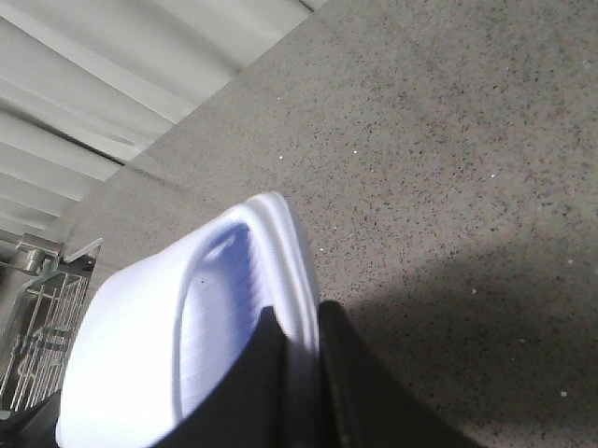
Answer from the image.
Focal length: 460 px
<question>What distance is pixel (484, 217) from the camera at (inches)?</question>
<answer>approximately 12.6 in</answer>
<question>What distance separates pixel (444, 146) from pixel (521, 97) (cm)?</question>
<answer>approximately 6.5 cm</answer>
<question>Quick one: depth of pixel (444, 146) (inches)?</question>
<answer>approximately 14.6 in</answer>
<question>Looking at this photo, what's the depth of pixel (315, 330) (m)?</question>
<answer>approximately 0.098 m</answer>
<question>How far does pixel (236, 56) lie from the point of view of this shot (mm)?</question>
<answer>approximately 761 mm</answer>
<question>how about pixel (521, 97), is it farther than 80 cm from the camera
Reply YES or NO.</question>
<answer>NO</answer>
